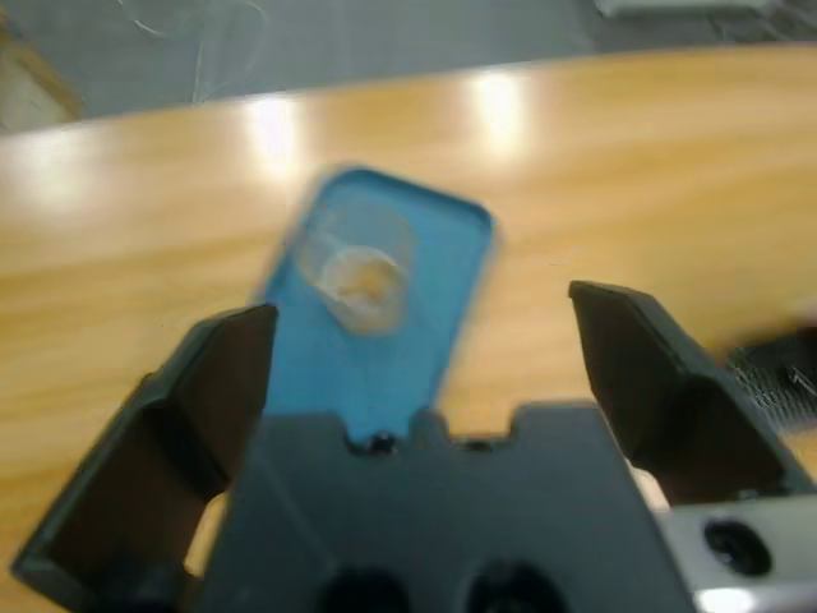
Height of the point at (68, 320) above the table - 0.0cm
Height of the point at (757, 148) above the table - 0.0cm
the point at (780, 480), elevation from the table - 24.4cm
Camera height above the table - 30.4cm
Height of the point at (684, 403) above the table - 22.9cm
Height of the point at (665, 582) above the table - 26.0cm
